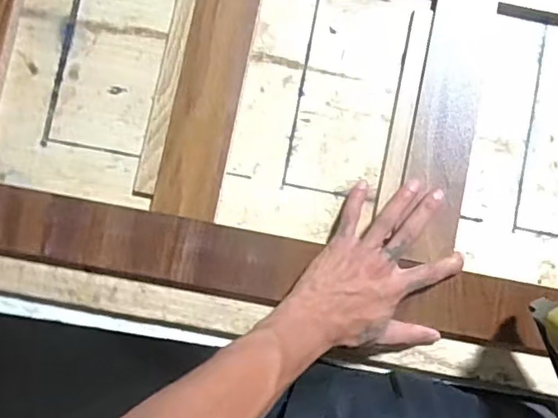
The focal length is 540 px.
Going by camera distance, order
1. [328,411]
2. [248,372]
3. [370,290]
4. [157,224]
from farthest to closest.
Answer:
[157,224], [370,290], [328,411], [248,372]

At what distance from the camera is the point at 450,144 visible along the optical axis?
514mm

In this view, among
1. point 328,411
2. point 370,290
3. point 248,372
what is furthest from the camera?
point 370,290

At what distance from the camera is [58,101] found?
56.0 cm

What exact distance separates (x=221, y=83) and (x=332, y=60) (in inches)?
4.44

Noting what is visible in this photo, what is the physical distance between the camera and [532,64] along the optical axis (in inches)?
20.48

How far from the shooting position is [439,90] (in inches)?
20.28

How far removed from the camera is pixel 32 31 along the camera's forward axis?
559 millimetres

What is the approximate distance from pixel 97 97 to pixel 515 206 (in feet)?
1.419

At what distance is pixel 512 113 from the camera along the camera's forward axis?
52.1 centimetres

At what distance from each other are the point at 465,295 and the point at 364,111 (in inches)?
8.15

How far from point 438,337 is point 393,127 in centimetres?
20.9

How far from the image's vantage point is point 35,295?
0.568 metres

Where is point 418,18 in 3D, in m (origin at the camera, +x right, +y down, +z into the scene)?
(0.140, -0.192, 0.520)

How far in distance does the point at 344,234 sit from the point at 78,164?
270 mm

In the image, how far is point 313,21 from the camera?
0.537m

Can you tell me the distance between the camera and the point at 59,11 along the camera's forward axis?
0.560m

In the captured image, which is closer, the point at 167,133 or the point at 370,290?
the point at 370,290

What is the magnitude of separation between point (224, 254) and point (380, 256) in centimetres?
14.9

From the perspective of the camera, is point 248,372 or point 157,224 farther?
point 157,224

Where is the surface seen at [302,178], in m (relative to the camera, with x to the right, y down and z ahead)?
(0.025, -0.031, 0.543)

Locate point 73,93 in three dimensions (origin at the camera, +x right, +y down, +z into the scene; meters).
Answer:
(-0.201, -0.116, 0.560)
